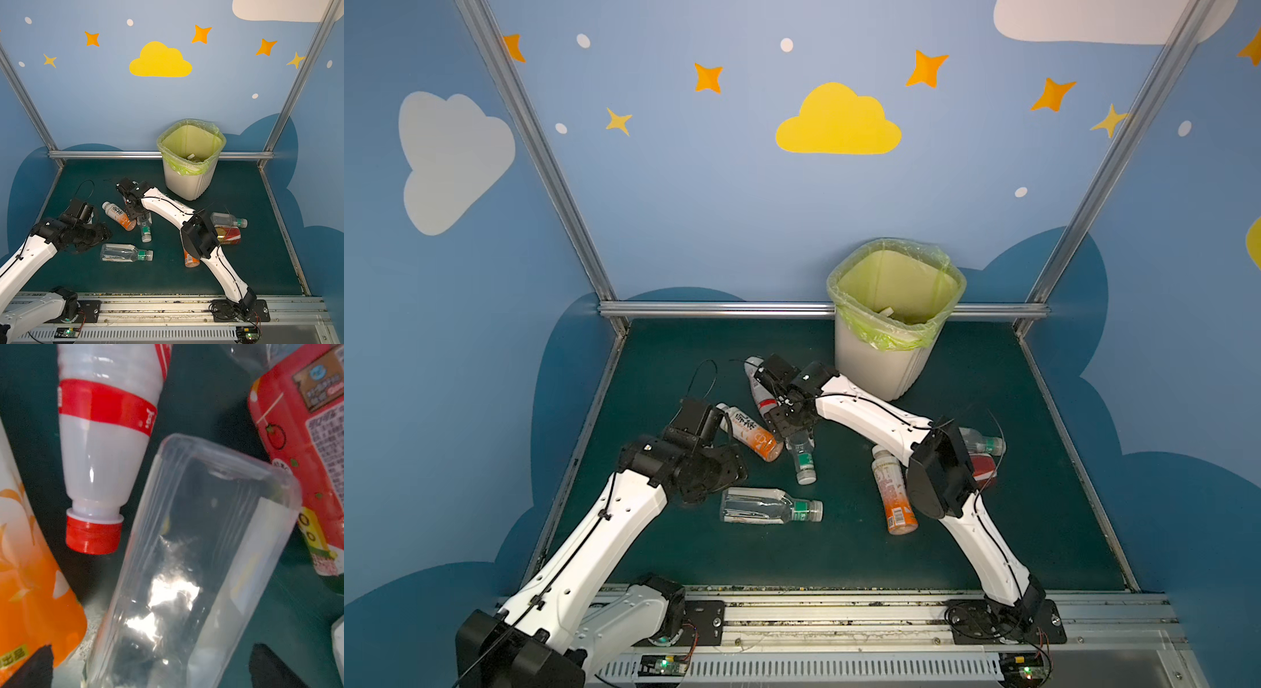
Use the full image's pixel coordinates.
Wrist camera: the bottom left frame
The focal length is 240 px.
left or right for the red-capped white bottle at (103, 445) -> The answer is left.
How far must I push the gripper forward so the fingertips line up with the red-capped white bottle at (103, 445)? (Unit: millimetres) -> The red-capped white bottle at (103, 445) is 52 millimetres ahead.
